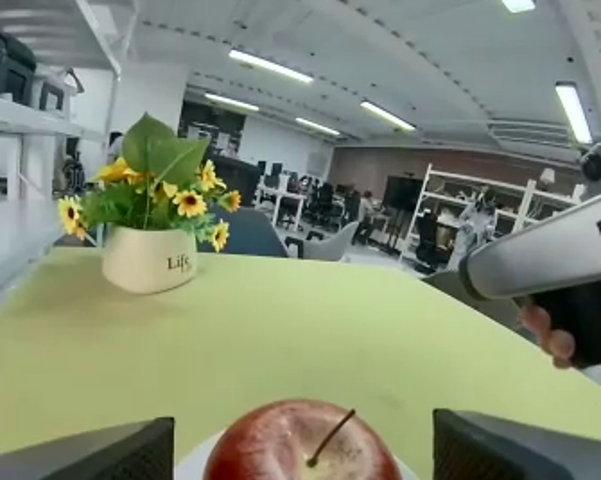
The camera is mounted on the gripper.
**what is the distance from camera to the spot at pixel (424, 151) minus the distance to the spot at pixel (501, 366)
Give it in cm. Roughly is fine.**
The gap is 477 cm.

